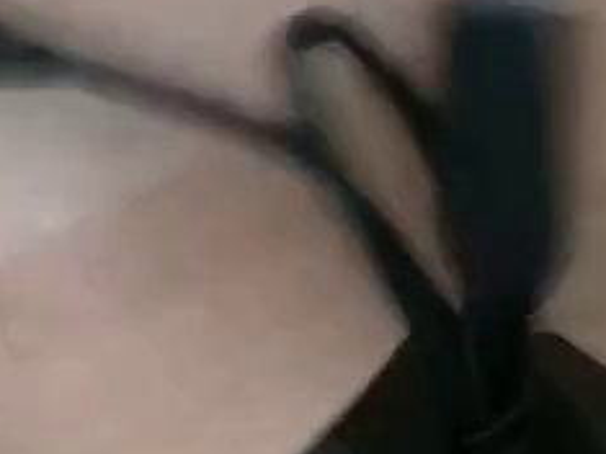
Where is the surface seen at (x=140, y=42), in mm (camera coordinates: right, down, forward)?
(-19, -23, 106)

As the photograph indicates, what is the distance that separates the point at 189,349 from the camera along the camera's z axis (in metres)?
0.119

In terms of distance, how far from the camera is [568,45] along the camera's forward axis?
0.095 metres

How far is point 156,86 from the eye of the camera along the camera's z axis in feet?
0.351

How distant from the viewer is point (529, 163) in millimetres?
95

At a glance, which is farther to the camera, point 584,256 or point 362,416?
point 584,256

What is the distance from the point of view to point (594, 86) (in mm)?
98

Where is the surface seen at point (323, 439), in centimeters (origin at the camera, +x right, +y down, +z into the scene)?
(0.2, 1.9, 7.5)

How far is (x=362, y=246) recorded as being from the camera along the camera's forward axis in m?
0.107

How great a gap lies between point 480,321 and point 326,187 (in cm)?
2.5

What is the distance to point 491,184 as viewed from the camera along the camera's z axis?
9.7cm

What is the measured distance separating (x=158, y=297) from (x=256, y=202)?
20mm

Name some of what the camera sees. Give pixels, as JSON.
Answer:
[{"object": "black USB cable", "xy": [473, 145]}]

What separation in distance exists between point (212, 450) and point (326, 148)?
0.165 ft

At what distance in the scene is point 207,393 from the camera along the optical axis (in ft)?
0.398

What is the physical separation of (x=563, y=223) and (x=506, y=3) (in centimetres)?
2.8

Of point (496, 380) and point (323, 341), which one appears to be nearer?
point (496, 380)
